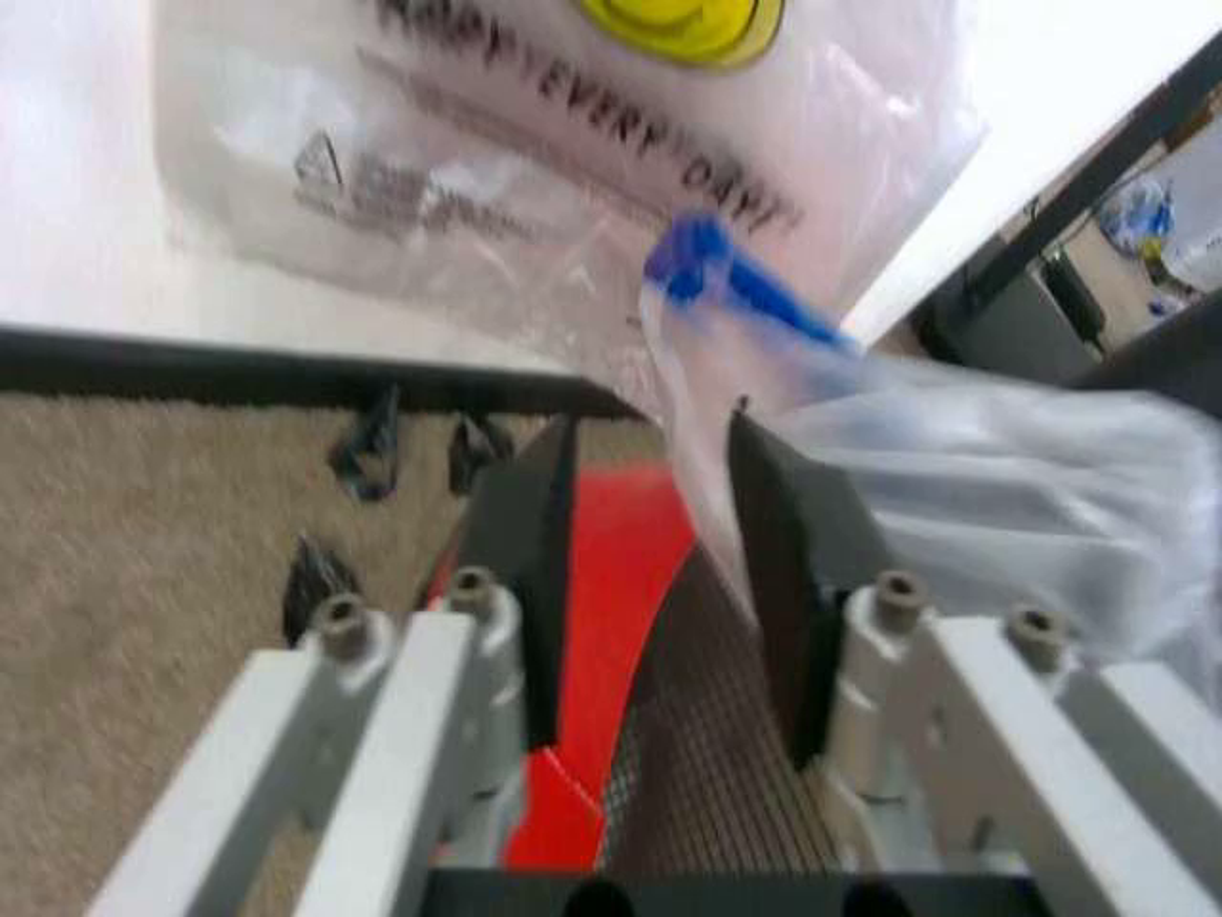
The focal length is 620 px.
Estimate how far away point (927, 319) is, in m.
1.016
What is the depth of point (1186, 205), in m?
1.754
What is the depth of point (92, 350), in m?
0.385
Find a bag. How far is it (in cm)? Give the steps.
Position in the image: (478, 161)
Endpoints: (170, 203), (932, 203)
Size in pixels = 932 - 170 = 762 px
Actual size ≈ 35.7 cm
Depth = focal length · actual size / size in pixels = 620 · 35.7 / 762 = 29.0 cm
